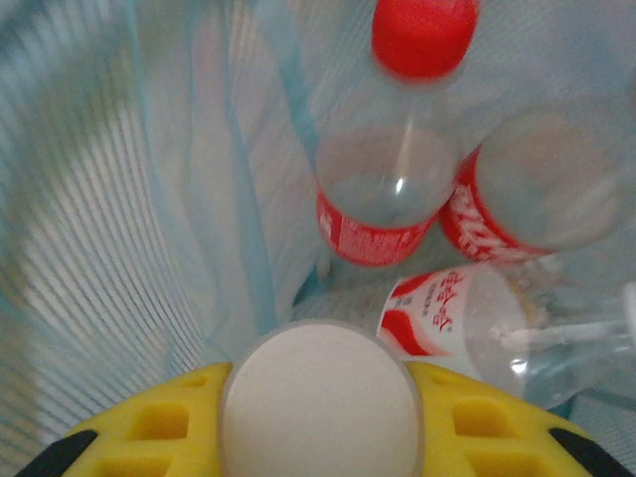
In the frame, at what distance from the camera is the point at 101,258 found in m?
0.153

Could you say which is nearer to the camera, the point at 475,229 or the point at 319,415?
the point at 319,415

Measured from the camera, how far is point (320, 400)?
0.240 ft

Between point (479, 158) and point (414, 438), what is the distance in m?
0.126

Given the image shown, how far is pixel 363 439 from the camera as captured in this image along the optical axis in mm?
71

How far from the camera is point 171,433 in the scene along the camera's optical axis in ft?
0.205

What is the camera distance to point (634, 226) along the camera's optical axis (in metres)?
0.179

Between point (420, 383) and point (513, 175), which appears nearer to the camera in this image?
point (420, 383)

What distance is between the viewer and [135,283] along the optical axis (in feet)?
0.535

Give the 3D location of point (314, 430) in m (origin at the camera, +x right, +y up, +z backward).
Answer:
(0.000, -0.035, -0.071)

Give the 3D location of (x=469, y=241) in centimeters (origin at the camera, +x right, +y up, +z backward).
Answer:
(7.5, -0.1, -18.6)

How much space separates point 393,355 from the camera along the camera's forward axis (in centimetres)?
7.7

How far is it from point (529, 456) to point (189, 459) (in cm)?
5.3

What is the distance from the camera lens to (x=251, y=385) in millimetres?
75

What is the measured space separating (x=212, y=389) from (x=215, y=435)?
0.034 ft

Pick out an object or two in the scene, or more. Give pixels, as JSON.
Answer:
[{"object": "clear plastic bottle", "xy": [437, 316]}]

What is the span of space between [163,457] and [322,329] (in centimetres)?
3.5
